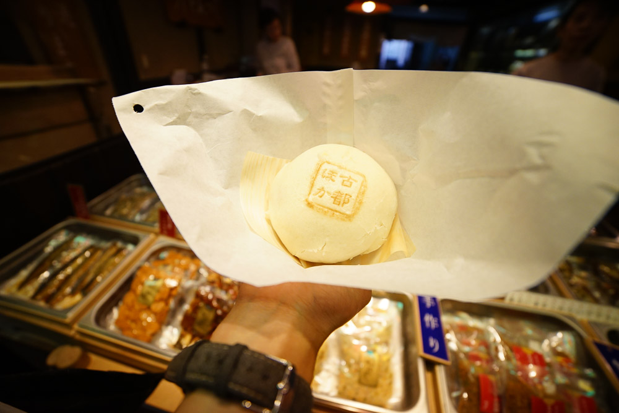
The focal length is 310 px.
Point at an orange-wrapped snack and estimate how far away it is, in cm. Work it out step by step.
Position in the image: (154, 294)
Edge pixels: (125, 335), (182, 254)
Size in pixels = √((182 − 125)² + (335 − 254)²) = 99 px
Real size ≈ 20.7 cm
Depth = focal length × real size / size in pixels = 310 × 20.7 / 99 = 64.8 cm
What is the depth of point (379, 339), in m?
0.63
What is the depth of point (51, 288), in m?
0.67
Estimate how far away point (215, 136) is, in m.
0.42
